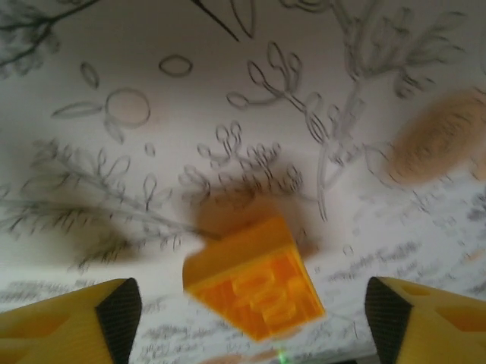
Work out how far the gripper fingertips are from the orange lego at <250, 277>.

0.4 in

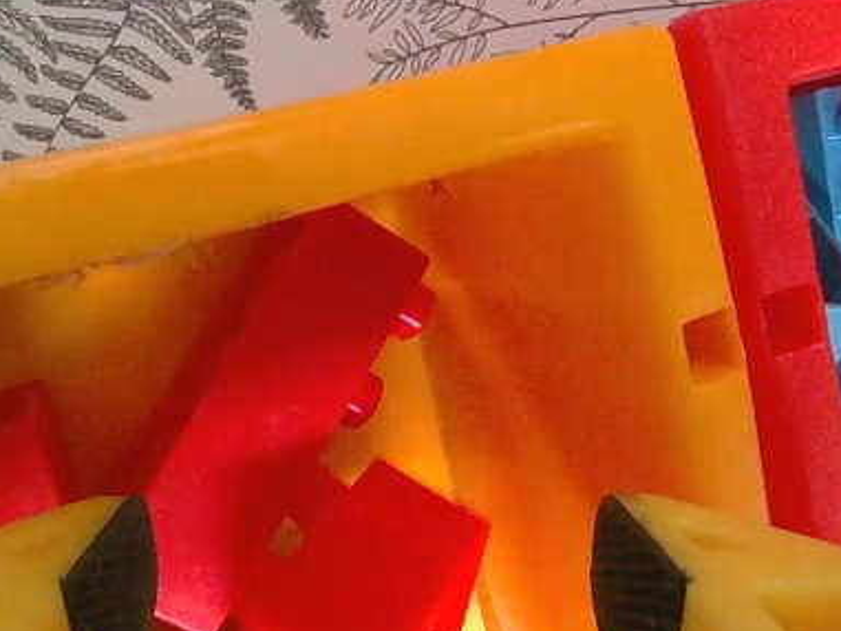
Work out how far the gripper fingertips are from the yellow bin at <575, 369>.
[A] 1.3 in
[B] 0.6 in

A

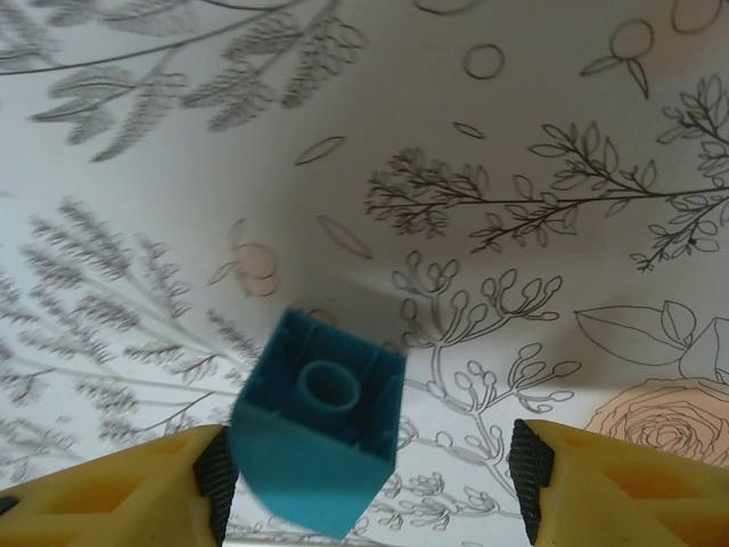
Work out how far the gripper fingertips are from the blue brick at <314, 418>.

0.6 in

